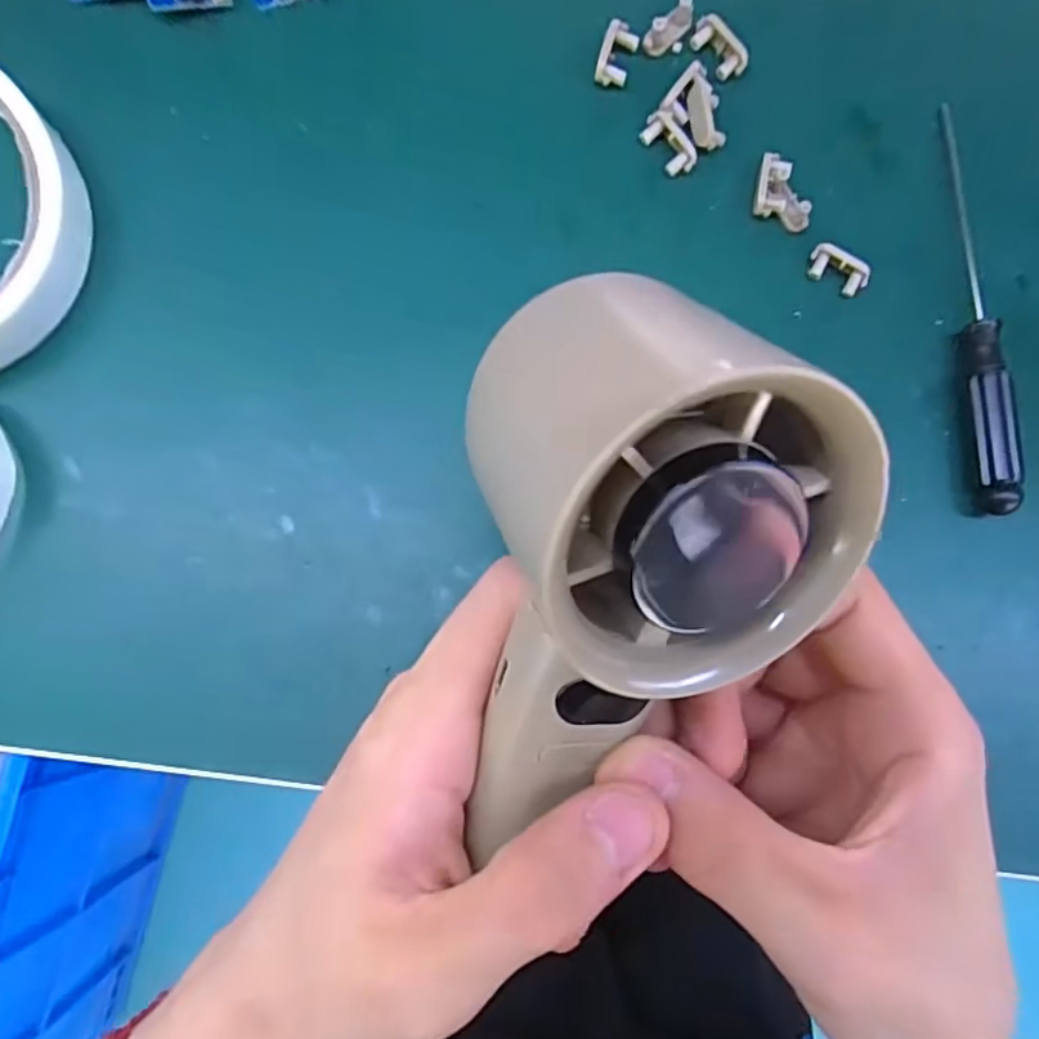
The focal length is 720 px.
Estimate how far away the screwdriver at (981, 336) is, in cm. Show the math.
Edges: (947, 105), (989, 516)
True span parallel to the image plane: about 13.1 cm
Span in pixels = sqrt((989 - 947)^2 + (516 - 105)^2) = 413 px
Depth = focal length * true span / span in pixels = 720 * 13.1 / 413 = 22.8 cm
